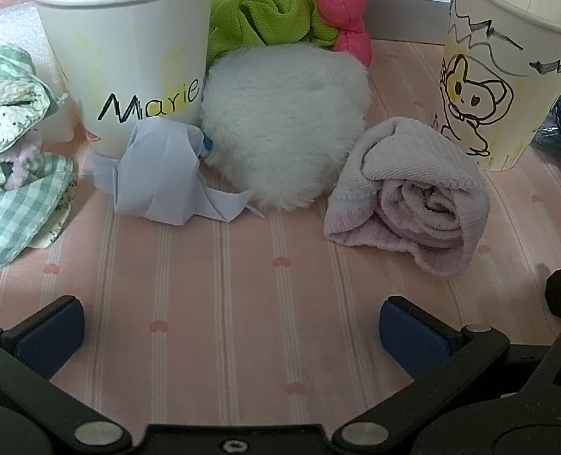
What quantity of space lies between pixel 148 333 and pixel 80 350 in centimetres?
2.4

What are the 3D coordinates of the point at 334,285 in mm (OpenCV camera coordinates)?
(20, 21, 163)

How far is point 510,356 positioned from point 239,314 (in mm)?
92

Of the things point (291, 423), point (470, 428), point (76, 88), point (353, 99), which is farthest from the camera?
point (353, 99)

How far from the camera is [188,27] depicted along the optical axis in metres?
0.144

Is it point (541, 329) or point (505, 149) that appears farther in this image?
point (505, 149)

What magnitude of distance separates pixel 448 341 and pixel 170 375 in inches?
3.34

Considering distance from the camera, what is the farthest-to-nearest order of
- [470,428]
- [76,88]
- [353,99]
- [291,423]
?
[353,99] > [76,88] > [291,423] > [470,428]

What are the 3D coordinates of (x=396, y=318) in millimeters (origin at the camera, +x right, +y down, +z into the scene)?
(36, 28, 134)

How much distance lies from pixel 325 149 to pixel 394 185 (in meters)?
0.029

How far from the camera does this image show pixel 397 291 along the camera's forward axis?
0.164 meters

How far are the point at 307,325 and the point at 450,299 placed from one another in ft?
0.186

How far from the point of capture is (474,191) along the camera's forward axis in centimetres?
14.3

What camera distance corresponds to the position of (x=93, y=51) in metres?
0.136

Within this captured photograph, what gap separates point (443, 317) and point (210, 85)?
129 millimetres

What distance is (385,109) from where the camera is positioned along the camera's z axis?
0.758 ft

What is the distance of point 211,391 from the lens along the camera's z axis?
0.136 m

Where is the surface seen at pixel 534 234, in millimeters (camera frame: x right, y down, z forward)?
(117, 5, 186)

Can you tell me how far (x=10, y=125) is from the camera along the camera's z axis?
4.74 inches

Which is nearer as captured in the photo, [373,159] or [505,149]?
[373,159]

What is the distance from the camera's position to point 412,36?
28.0 centimetres

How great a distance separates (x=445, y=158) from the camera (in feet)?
0.511

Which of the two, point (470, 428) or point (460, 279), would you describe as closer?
point (470, 428)
